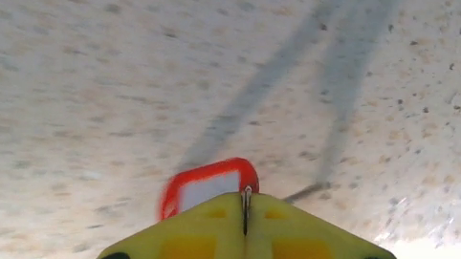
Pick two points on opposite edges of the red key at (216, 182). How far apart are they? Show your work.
Actual size ≈ 3.6 cm
Edge pixels: (161, 199), (255, 171)
Size in the image = √((255 − 161)² + (199 − 171)²) = 98 px
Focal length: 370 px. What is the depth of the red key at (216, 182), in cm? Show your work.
Depth = focal length × actual size / size in the image = 370 × 3.6 / 98 = 13.6 cm
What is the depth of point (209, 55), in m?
0.133
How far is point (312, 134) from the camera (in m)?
0.127
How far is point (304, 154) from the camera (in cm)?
12.8
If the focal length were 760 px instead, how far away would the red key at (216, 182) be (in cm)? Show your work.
Depth = focal length × actual size / size in the image = 760 × 3.6 / 98 = 27.9 cm
